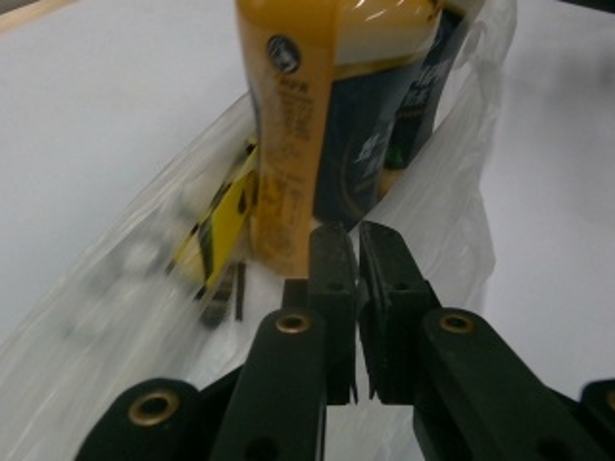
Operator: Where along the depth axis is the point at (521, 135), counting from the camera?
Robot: 28.4 cm
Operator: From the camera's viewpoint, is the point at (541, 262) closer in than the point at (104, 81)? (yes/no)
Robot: yes
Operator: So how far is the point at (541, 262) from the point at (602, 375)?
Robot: 6.0 cm
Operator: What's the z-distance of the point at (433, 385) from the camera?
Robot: 6.7 cm
